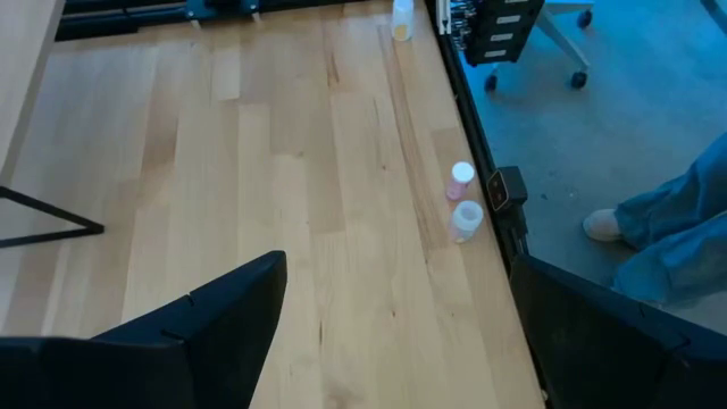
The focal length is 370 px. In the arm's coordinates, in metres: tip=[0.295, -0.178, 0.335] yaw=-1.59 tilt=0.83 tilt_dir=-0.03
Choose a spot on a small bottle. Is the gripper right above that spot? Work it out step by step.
Small bottle: at (462, 170)
Spot straight below the gripper: (376, 365)
Gap right in the picture ≈ 0.106 m
Gap up in the picture ≈ 0.210 m
Picture right, in the arm's axes = (cos(yaw), sin(yaw)) = (cos(-1.59), sin(-1.59)) = (-0.019, -1.000)
Picture up, in the arm's axes = (-sin(yaw), cos(yaw)) = (1.000, -0.019)
Move = gap right · picture right + gap up · picture up = 0.106 · (-0.019, -1.000) + 0.210 · (1.000, -0.019) = (0.208, -0.110) m
Target = tip + move = (0.295, -0.178) + (0.208, -0.110) = (0.503, -0.288) m
Distance to move = √(0.208² + (-0.110)²) = 0.235 m
Lined up (within 0.02 m)? 0.235 ≥ 0.02, so no
